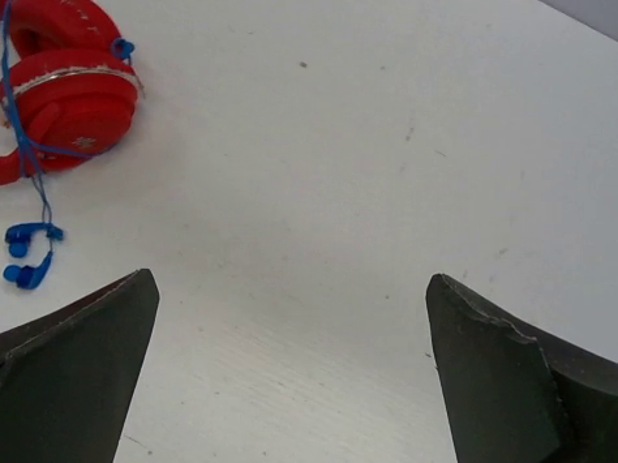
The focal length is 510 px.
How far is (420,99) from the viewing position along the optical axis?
459 mm

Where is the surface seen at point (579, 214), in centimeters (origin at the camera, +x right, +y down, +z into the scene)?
(23.6, -1.5, 44.1)

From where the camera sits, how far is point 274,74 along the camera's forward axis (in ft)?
1.458

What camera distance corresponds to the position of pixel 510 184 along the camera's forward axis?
1.446ft

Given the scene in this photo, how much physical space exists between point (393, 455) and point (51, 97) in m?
0.325

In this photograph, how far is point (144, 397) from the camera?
1.104 ft

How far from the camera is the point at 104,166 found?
15.39 inches

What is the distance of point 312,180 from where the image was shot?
16.26 inches

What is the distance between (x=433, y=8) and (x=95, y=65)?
333mm

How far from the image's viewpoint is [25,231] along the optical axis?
14.09 inches

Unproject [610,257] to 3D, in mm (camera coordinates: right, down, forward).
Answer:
(257, 22, 430)

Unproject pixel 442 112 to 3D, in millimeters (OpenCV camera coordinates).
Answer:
(120, -107, 457)

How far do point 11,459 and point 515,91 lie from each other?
1.630 feet

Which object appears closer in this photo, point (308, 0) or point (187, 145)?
point (187, 145)

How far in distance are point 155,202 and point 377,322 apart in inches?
7.44

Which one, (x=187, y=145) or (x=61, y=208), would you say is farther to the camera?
(x=187, y=145)

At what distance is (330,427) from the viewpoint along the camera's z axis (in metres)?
0.347

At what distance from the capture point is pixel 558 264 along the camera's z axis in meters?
0.420

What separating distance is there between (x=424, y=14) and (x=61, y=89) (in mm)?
343

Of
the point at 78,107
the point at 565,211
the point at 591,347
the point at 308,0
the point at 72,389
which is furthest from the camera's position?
the point at 308,0

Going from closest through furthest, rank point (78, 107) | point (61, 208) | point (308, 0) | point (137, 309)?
1. point (137, 309)
2. point (78, 107)
3. point (61, 208)
4. point (308, 0)

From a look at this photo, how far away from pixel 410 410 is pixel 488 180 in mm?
206

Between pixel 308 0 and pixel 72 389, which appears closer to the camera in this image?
pixel 72 389
